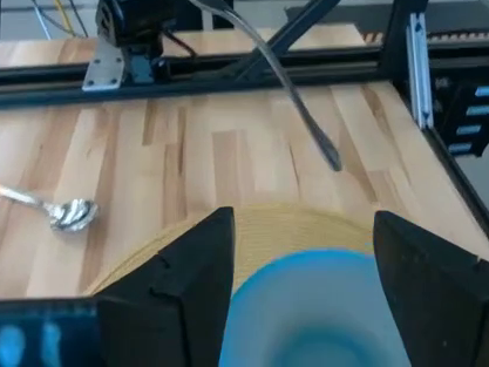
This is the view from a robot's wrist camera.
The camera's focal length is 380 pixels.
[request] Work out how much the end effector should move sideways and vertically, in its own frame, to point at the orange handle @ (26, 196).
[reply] left 27.7 cm, down 12.0 cm
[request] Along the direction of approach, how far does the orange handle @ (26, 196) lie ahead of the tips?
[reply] 26.9 cm
